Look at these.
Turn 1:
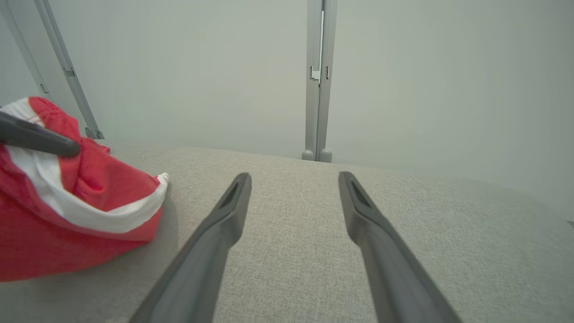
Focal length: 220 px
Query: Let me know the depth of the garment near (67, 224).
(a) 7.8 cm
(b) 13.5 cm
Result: (b)
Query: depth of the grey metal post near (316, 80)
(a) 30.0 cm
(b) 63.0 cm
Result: (b)
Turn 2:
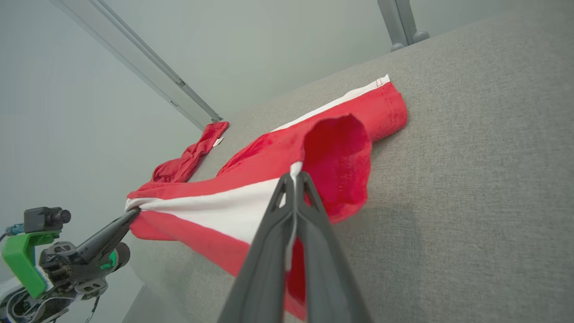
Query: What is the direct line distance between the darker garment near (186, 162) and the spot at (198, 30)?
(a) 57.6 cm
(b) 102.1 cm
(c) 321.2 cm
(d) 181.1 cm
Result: (a)
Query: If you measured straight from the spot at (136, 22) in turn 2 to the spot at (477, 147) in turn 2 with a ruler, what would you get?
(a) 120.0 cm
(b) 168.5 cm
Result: (a)
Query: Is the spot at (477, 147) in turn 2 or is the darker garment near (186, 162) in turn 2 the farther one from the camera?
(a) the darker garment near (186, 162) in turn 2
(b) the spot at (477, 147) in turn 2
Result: (a)
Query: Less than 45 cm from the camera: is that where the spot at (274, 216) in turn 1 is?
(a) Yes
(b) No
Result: (a)
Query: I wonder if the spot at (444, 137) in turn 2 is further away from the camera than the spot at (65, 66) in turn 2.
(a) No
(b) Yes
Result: (a)
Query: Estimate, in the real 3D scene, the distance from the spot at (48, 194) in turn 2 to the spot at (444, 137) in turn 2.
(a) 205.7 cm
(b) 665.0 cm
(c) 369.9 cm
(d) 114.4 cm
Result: (d)
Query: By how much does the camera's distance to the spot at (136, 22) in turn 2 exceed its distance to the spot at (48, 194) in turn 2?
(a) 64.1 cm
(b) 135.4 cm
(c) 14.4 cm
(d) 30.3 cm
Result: (c)
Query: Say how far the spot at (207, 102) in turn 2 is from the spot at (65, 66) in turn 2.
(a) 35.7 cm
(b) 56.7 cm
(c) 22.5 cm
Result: (b)
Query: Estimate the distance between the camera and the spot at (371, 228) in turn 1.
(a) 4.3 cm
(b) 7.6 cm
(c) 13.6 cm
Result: (b)
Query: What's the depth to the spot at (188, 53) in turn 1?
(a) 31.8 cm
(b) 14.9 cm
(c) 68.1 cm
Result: (c)
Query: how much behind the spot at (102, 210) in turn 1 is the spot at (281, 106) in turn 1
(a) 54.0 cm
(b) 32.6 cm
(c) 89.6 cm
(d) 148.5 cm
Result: (a)
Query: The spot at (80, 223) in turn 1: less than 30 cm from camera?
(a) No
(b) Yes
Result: (b)
